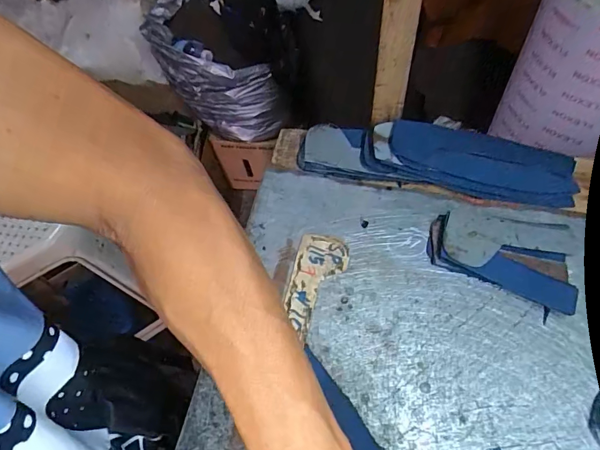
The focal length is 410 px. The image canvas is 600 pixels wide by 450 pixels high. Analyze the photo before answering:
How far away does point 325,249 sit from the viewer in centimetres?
46.2

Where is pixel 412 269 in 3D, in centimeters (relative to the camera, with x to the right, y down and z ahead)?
(12.2, 4.9, 44.6)

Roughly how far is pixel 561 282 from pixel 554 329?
0.052 meters

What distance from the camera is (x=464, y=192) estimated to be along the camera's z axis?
481 millimetres

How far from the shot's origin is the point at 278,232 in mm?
479

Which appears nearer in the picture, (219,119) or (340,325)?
(340,325)

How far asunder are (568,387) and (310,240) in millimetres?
285

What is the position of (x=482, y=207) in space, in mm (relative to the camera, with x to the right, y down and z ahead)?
(210, -20, 472)

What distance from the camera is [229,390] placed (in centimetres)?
22.6

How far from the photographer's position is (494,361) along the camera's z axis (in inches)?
15.50

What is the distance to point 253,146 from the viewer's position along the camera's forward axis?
1.401 meters

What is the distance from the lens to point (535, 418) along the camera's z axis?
1.204 ft

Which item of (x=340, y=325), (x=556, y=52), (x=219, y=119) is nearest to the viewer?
(x=340, y=325)

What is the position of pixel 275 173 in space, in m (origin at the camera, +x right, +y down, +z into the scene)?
(-0.031, -0.064, 0.513)

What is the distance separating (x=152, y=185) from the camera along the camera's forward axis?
21.5cm

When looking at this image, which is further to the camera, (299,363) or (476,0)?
(476,0)

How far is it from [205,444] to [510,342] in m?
0.304

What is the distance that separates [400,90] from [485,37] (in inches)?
32.83

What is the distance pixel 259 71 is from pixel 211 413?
103.5 centimetres

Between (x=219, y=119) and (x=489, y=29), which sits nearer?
(x=489, y=29)

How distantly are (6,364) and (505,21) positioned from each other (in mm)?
1255

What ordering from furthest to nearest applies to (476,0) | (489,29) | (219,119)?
(219,119) > (489,29) > (476,0)

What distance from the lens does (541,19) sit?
2.266ft
